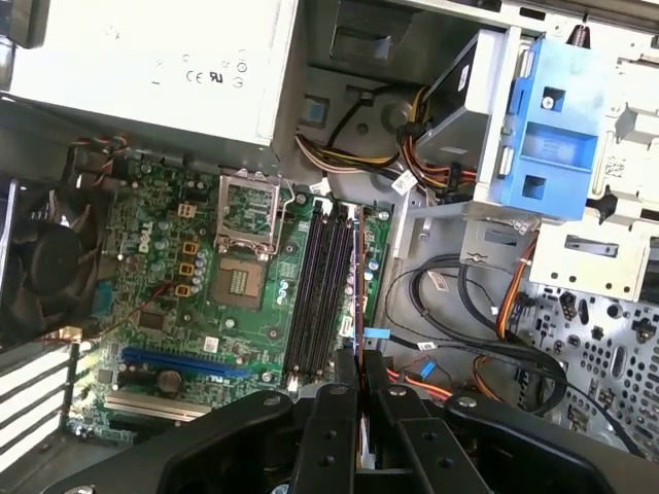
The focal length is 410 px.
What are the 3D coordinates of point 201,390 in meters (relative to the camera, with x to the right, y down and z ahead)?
(-0.113, 0.121, 0.353)

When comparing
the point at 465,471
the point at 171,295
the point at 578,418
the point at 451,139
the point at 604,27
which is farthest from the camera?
the point at 171,295

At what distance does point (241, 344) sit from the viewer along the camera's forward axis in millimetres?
352

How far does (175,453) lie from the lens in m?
0.083

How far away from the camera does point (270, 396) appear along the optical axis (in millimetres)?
108

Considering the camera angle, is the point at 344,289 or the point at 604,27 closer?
the point at 604,27

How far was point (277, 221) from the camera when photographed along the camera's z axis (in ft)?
1.115

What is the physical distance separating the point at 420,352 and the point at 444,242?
3.97 inches

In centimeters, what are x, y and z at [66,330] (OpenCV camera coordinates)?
(-21.0, 6.3, 32.0)

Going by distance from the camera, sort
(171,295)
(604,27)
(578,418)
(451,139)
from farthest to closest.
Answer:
(171,295) > (578,418) > (451,139) > (604,27)

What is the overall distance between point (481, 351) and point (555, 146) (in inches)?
7.47

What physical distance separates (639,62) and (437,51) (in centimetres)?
10.7

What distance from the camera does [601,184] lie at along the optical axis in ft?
0.682

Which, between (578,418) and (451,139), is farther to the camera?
(578,418)

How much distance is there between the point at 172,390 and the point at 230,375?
0.050 metres

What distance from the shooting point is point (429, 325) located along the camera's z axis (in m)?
0.369

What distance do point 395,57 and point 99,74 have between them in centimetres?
19.3

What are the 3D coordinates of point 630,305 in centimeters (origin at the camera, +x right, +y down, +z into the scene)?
(19.7, 3.5, 26.4)

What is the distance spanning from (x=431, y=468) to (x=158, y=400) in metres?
0.327

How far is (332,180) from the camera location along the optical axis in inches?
13.91

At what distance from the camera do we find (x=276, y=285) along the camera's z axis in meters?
0.350

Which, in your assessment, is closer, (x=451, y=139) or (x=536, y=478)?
(x=536, y=478)

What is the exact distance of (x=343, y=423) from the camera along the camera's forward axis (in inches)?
3.72
